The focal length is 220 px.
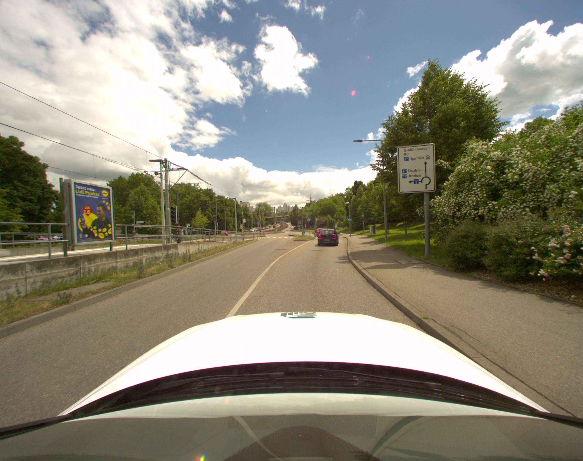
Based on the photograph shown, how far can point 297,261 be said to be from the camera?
1033cm

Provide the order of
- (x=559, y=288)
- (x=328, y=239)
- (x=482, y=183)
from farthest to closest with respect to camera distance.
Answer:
(x=328, y=239), (x=482, y=183), (x=559, y=288)

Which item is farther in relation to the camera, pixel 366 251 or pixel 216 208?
pixel 216 208

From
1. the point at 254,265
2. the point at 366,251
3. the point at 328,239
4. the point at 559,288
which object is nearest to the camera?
the point at 559,288

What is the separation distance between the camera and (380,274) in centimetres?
653

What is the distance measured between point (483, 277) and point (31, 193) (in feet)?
122

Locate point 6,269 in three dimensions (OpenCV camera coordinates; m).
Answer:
(-6.20, 0.86, 4.68)

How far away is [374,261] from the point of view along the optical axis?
893 cm

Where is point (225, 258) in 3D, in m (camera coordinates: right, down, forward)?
(-3.66, 1.53, 11.49)

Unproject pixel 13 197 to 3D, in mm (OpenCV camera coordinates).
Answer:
(-28196, -3120, 21769)

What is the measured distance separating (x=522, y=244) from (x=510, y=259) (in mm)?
384

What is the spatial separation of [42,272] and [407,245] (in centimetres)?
1471

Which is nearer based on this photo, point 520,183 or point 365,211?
point 520,183

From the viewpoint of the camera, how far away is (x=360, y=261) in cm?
913

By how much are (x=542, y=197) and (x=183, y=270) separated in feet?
36.6

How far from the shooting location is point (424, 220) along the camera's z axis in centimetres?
1190

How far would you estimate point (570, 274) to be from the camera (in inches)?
156

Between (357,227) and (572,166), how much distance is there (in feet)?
128

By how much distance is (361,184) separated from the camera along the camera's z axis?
44504mm

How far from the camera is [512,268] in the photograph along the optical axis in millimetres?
4771

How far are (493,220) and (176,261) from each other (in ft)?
38.6

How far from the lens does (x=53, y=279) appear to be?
5576 mm

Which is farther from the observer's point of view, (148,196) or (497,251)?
(148,196)
